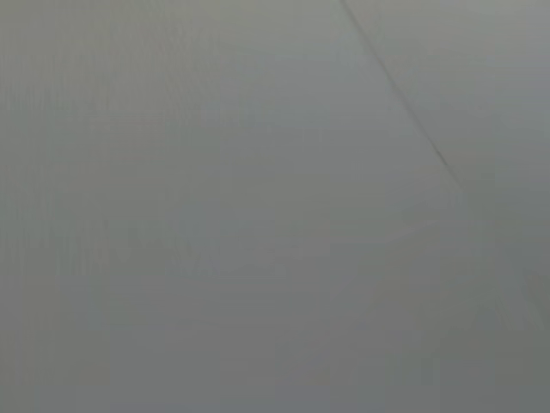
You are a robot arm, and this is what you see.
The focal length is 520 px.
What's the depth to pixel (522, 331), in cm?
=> Approximately 57.0 cm.
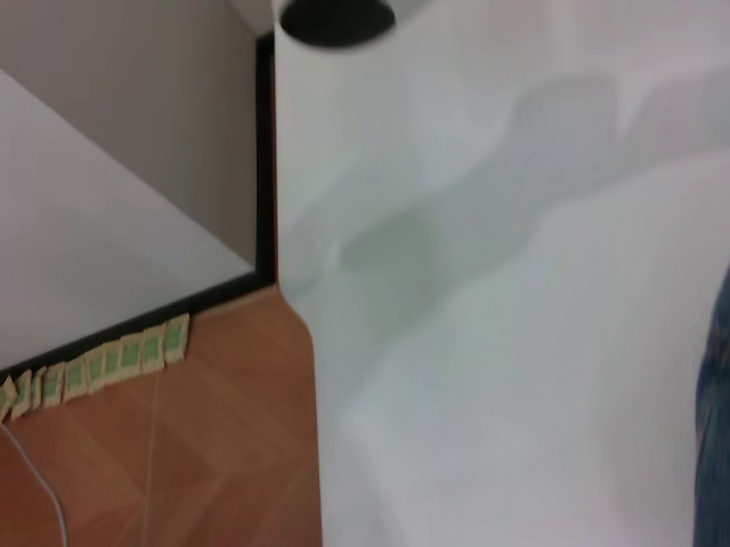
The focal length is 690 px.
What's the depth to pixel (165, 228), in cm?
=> Approximately 137.1 cm.
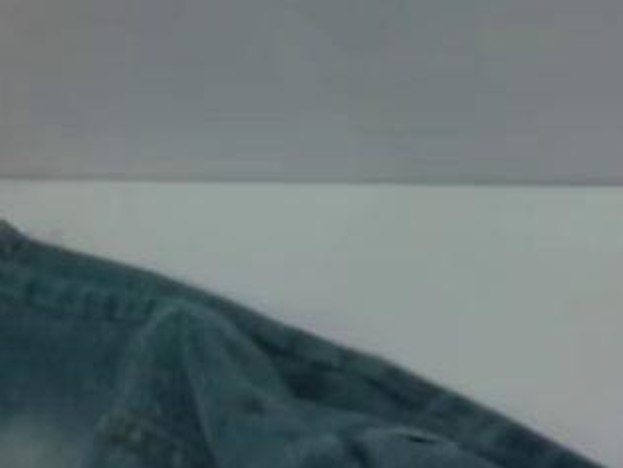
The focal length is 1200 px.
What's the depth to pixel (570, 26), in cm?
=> Approximately 39.5 cm.
